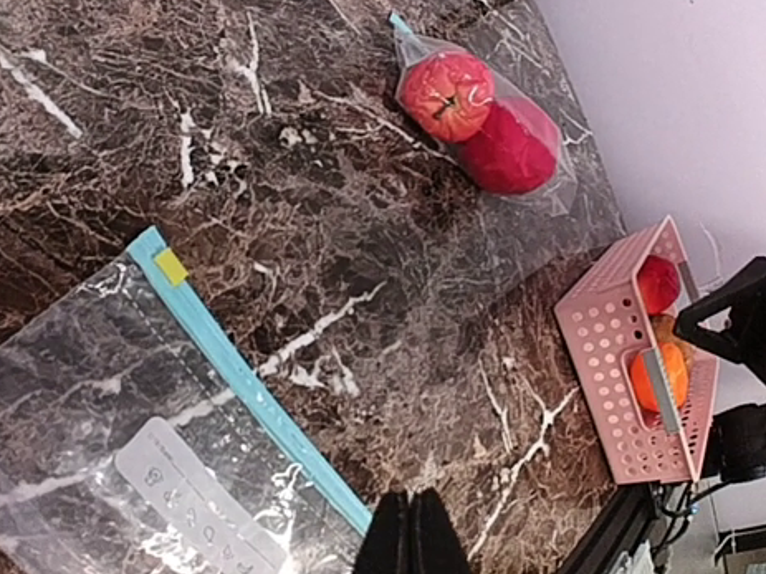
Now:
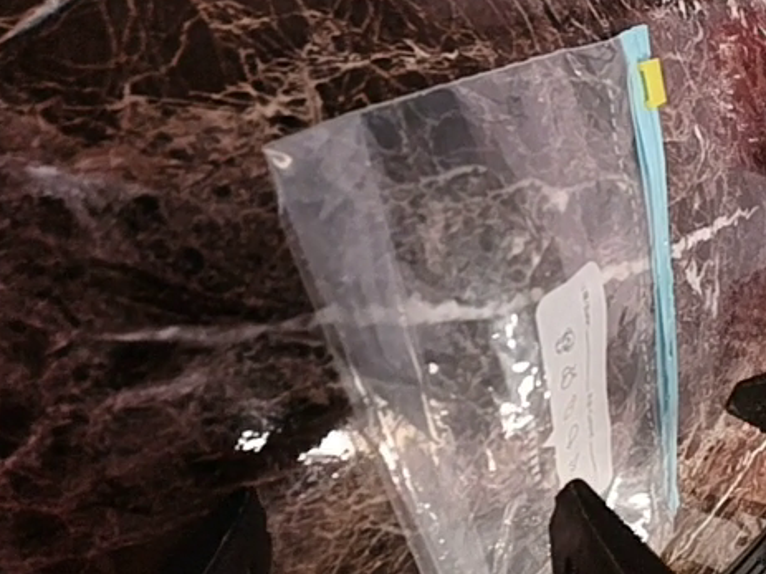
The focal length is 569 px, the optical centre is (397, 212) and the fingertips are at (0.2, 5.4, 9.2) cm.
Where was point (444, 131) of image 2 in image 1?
[2, 381]
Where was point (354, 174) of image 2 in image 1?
out of view
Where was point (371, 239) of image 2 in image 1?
out of view
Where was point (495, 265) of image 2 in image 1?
[73, 446]
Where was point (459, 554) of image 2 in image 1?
out of view
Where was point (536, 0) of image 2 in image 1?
[47, 261]
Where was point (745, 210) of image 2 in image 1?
[362, 295]
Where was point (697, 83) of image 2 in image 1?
[247, 229]
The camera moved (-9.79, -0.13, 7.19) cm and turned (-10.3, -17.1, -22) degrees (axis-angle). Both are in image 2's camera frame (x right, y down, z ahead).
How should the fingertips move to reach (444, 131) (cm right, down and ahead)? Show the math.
In image 1: (2, 381)
Lens distortion: too large to triangulate
Estimated depth ≈ 11.8 cm
Right of the camera = (x - centre x) * depth / focal length = (444 - 397) * 11.8 / 569 = 1.0 cm
Down from the camera = (y - centre y) * depth / focal length = (131 - 212) * 11.8 / 569 = -1.7 cm
Offset = (right, down, depth) - fingertips = (1.0, -1.7, 11.8) - (0.2, 5.4, 9.2) = (0.8, -7.1, 2.6) cm
Is that point where the fingertips would close? no
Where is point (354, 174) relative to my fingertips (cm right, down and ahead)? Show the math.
In image 1: out of view, so can't triangulate
Estimated depth ≈ 10.5 cm
Right of the camera = (x - centre x) * depth / focal length = (354 - 397) * 10.5 / 569 = -0.8 cm
Down from the camera = (y - centre y) * depth / focal length = (174 - 212) * 10.5 / 569 = -0.7 cm
Offset = (right, down, depth) - fingertips = (-0.8, -0.7, 10.5) - (0.2, 5.4, 9.2) = (-1.0, -6.1, 1.3) cm
Is that point where the fingertips would close? no
